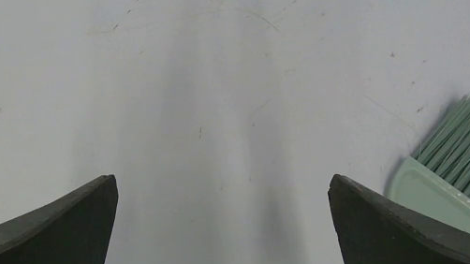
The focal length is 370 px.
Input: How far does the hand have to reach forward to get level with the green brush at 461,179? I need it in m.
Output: ~0.051 m.
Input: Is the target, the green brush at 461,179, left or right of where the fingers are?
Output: Right.
